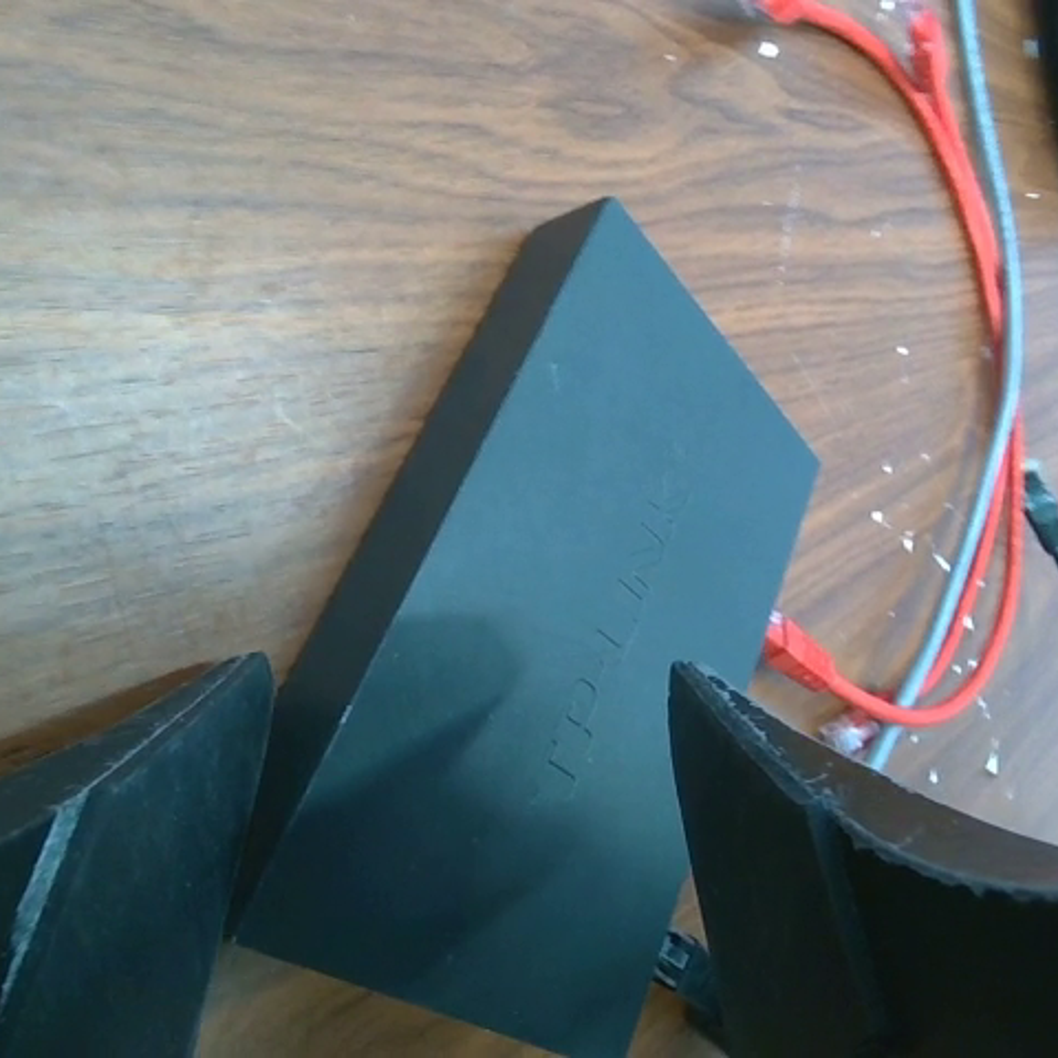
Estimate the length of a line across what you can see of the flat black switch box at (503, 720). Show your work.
Physical span ≈ 15.7 cm
Edge pixels: (409, 1001), (660, 257)
Span in the image = √((660 − 409)² + (1001 − 257)²) = 785 px
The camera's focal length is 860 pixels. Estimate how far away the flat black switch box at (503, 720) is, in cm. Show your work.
Distance from the camera = focal length × physical span ÷ span in the image = 860 × 15.7 ÷ 785 = 17.2 cm
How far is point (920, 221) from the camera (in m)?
0.338
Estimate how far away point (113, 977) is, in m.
0.089
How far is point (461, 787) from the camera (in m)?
0.152
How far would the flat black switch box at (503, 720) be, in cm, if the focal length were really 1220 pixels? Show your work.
Distance from the camera = focal length × physical span ÷ span in the image = 1220 × 15.7 ÷ 785 = 24.4 cm
